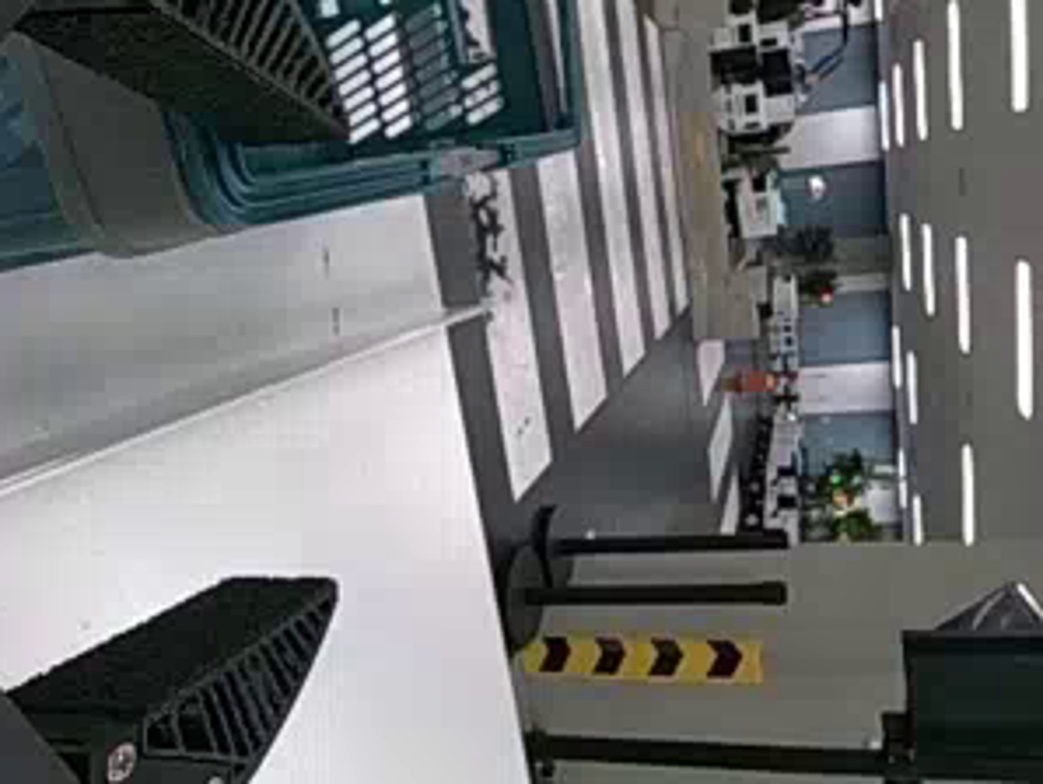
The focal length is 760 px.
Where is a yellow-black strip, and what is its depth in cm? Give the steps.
Location: (663, 659)
Opposite edges: (523, 661), (761, 661)
Apparent span = 761 - 523 = 238 px
True span ~ 78.4 cm
Distance = focal length * true span / apparent span = 760 * 78.4 / 238 = 250.4 cm
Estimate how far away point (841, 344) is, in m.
11.982
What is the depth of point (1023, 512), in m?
6.238
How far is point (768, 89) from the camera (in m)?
9.085
